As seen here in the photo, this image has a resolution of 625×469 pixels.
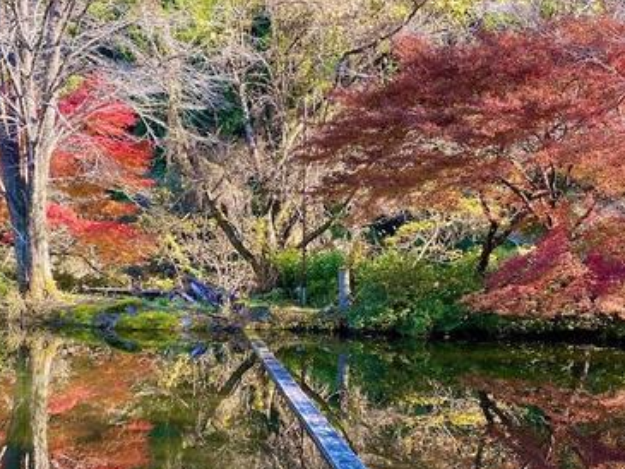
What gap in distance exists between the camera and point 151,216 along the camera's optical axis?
568 inches

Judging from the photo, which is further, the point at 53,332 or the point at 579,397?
the point at 53,332

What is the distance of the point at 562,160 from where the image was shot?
9.59 metres

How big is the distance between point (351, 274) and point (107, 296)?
455 cm

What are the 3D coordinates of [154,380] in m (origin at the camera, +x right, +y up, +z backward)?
(-1.52, -1.42, -7.78)

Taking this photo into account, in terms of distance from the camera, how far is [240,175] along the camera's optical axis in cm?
1512

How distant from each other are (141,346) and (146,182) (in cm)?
568

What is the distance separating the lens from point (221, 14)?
52.1 feet

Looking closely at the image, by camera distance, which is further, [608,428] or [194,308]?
[194,308]

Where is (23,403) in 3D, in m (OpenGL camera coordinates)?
(-2.33, -1.36, -6.43)

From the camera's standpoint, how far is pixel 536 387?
7651 mm

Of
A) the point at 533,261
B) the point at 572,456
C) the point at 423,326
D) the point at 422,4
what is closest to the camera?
the point at 572,456

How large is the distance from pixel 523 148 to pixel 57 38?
6913 millimetres

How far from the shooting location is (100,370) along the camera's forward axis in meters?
8.40

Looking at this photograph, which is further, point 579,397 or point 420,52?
point 420,52

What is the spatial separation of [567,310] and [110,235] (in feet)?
27.0

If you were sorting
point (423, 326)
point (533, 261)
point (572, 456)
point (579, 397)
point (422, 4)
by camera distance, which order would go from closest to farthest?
1. point (572, 456)
2. point (579, 397)
3. point (533, 261)
4. point (423, 326)
5. point (422, 4)

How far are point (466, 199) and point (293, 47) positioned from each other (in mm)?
5001

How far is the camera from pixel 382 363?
9.21 m

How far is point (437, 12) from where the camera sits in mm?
15342

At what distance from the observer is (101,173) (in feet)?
46.4

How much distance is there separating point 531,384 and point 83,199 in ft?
33.7

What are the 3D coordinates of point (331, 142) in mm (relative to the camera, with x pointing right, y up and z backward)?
(243, 1206, -10974)
